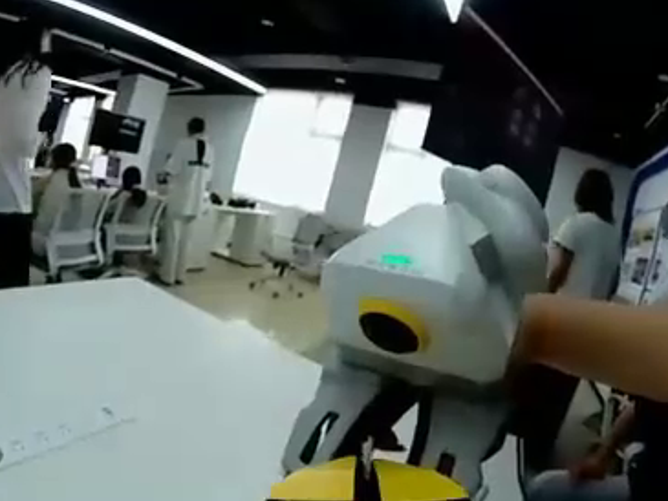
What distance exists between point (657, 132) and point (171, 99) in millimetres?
7199

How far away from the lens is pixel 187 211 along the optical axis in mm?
3337

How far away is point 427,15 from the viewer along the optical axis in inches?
116.22

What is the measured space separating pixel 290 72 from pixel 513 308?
552.9 cm

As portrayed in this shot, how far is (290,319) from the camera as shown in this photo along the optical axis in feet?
11.50

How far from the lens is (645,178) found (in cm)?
317.7

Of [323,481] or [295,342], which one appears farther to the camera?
[295,342]

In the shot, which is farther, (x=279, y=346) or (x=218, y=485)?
(x=279, y=346)

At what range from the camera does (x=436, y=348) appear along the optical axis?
125 mm

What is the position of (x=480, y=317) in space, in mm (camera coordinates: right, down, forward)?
(46, 21, 114)

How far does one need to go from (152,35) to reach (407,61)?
2.95 meters

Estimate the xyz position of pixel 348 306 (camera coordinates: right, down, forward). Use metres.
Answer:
(0.005, 0.019, 0.134)

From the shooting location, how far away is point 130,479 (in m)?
0.36

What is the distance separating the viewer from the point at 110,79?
547.5cm

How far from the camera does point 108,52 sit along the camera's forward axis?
4.53 meters

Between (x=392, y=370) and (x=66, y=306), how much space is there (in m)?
0.93

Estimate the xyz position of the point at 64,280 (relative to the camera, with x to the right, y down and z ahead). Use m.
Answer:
(-1.890, 0.170, 2.230)

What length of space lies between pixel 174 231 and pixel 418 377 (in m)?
3.56

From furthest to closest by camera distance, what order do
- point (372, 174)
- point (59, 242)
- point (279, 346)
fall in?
1. point (372, 174)
2. point (59, 242)
3. point (279, 346)

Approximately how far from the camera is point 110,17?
3.04 meters

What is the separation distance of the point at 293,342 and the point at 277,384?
7.592 feet

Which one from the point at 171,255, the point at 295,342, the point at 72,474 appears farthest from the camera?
the point at 171,255

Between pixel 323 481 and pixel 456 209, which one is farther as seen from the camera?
pixel 456 209
